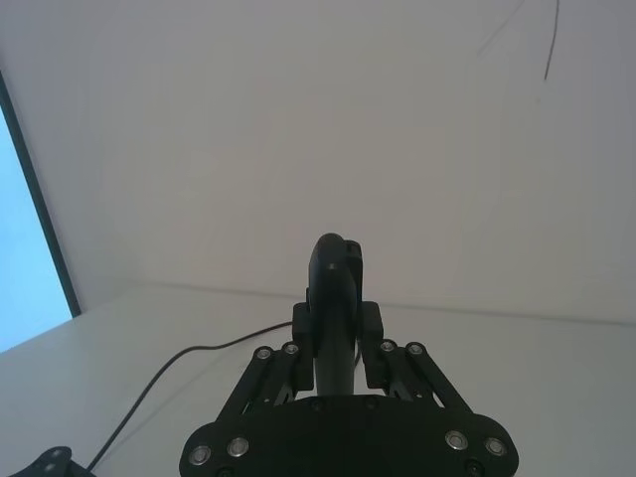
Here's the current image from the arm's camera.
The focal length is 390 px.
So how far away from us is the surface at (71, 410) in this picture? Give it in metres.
0.487 m
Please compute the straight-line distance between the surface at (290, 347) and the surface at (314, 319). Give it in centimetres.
1.5 cm
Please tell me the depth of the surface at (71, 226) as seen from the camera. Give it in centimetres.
88.8 cm
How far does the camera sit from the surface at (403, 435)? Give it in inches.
4.0 in
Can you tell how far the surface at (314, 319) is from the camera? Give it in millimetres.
157 mm
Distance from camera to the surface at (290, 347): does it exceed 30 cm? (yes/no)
no
